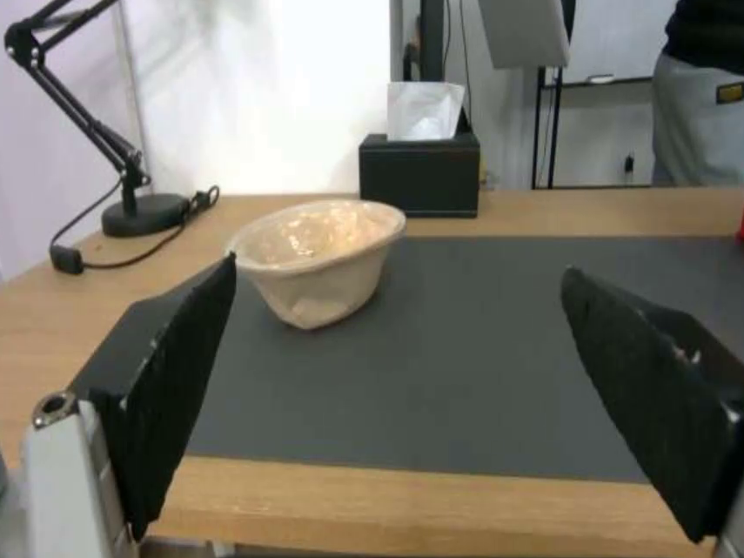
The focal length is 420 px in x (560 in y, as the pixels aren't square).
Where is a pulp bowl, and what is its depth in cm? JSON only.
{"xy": [317, 259], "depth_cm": 37.7}
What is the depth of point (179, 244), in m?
0.67
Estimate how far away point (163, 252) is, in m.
0.64
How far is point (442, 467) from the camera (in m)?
0.28
